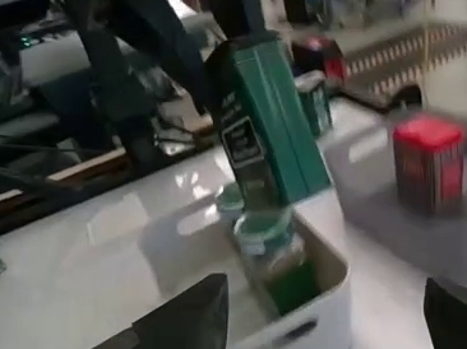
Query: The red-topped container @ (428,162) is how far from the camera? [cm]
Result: approximately 41 cm
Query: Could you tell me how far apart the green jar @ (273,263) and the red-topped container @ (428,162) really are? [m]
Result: approximately 0.20 m
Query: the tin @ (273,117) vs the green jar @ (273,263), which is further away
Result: the green jar
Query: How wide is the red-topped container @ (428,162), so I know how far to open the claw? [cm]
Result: approximately 7 cm
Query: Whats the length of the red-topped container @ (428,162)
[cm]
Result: approximately 11 cm
